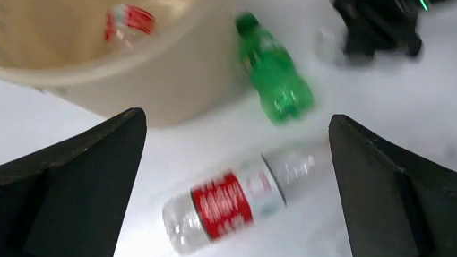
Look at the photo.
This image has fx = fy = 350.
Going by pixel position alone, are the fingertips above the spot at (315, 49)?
Nope.

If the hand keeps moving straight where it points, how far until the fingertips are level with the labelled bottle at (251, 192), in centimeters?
About 6.1 centimeters.

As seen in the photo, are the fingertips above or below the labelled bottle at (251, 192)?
In the photo, the fingertips are above the labelled bottle at (251, 192).

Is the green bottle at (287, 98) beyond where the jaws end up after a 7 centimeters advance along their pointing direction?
yep

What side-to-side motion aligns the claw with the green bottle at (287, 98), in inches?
1.9 inches to the right to line up with the green bottle at (287, 98).

